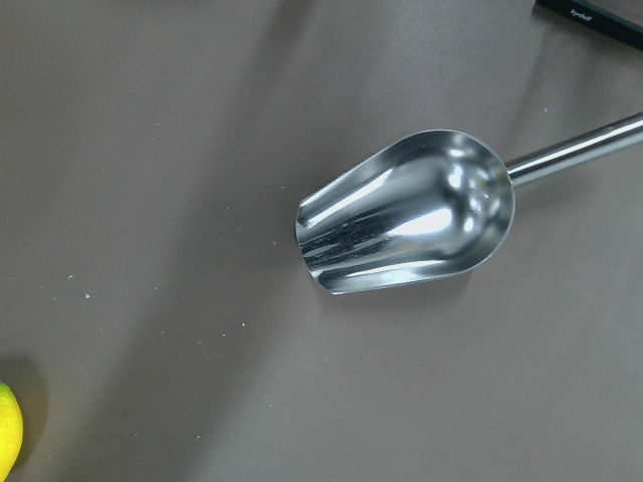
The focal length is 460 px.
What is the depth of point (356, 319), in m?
0.34
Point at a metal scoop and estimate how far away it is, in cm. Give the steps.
Pixel: (423, 211)
Edges: (462, 133), (483, 260)
Span in pixels = sqrt((483 - 462)^2 + (260 - 133)^2) = 129 px
Actual span: about 8.4 cm
Depth = focal length * actual span / span in pixels = 460 * 8.4 / 129 = 30.0 cm
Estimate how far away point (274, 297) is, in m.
0.34
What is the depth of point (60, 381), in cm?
33.9
